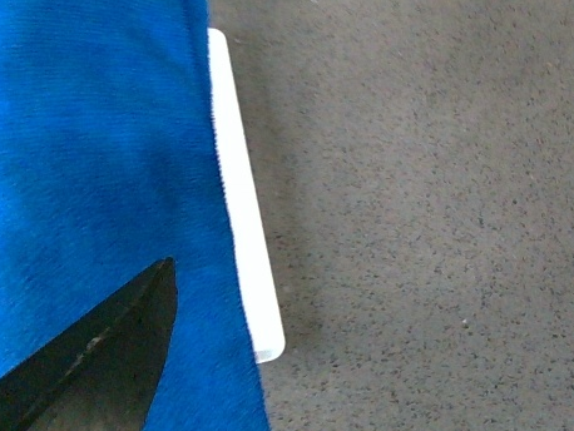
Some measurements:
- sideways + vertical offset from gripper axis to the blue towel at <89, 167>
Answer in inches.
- It's 4.1 inches to the left and 1.0 inches down.
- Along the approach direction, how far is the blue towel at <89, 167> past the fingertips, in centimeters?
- Approx. 9.3 centimeters.
